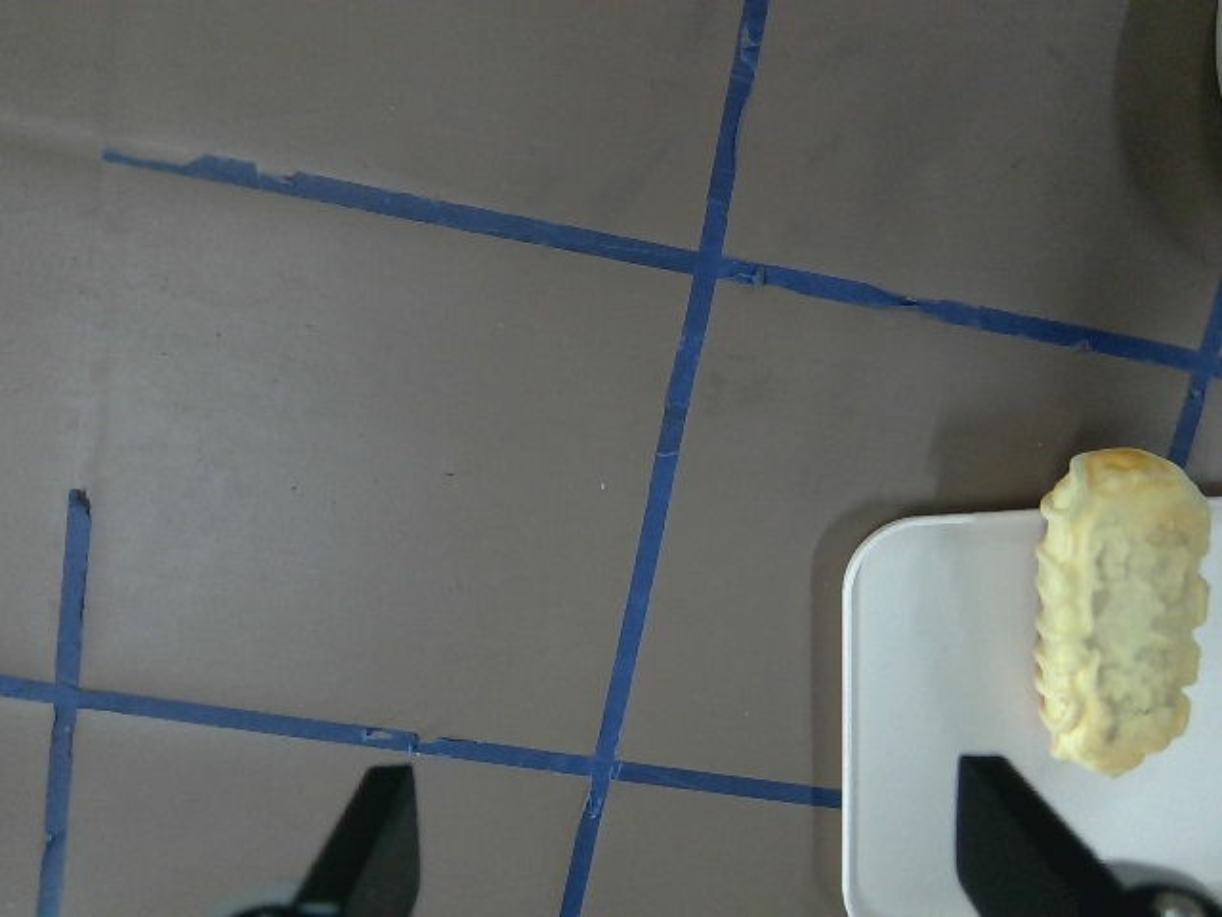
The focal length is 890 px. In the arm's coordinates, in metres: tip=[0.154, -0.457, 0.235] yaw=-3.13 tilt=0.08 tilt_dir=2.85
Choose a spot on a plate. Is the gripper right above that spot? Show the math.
Plate: pixel (940, 587)
Spot straight below the gripper: (602, 517)
Gap right in the image ≈ 0.156 m
Gap up in the image ≈ -0.039 m
Image right, in the arm's axes = (cos(yaw), sin(yaw)) = (cos(-3.13), sin(-3.13)) = (-1.000, -0.012)
Image up, in the arm's axes = (-sin(yaw), cos(yaw)) = (0.012, -1.000)
Move = gap right · image right + gap up · image up = 0.156 · (-1.000, -0.012) + (-0.039) · (0.012, -1.000) = (-0.156, 0.037) m
New position = tip + move = (0.154, -0.457) + (-0.156, 0.037) = (-0.002, -0.420) m
Distance to move = √((-0.156)² + 0.037²) = 0.160 m
Lined up (within 0.02 m)? 0.160 ≥ 0.02, so no
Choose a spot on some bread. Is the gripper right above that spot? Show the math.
Bread: pixel (1121, 549)
Spot straight below the gripper: (602, 517)
Gap right in the image ≈ 0.211 m
Gap up in the image ≈ -0.012 m
Image right, in the arm's axes = (cos(yaw), sin(yaw)) = (cos(-3.13), sin(-3.13)) = (-1.000, -0.012)
Image up, in the arm's axes = (-sin(yaw), cos(yaw)) = (0.012, -1.000)
Move = gap right · image right + gap up · image up = 0.211 · (-1.000, -0.012) + (-0.012) · (0.012, -1.000) = (-0.211, 0.009) m
New position = tip + move = (0.154, -0.457) + (-0.211, 0.009) = (-0.057, -0.448) m
Distance to move = √((-0.211)² + 0.009²) = 0.211 m
Lined up (within 0.02 m)? 0.211 ≥ 0.02, so no
